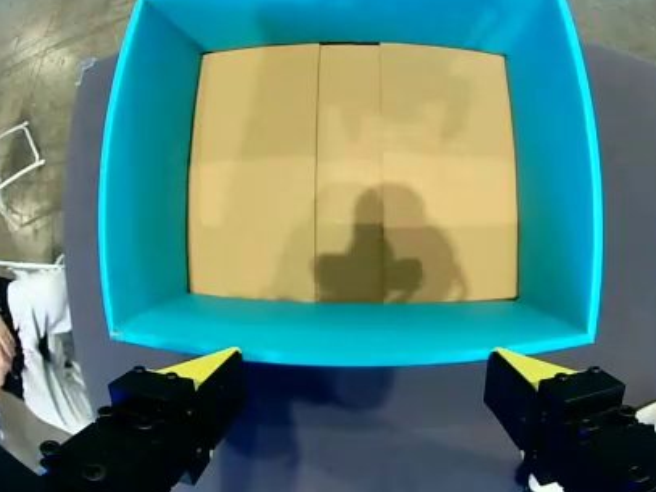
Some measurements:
Which is farther from the spot the photo was taken from, the spot at (389, 378) or the spot at (103, 54)?
The spot at (103, 54) lies farther out.
Which is farther from the spot the photo was taken from, the spot at (165, 287) or the spot at (269, 479)?
The spot at (269, 479) lies farther out.
So is the spot at (168, 273) further from the camera than 0.8 meters, would you say?
no
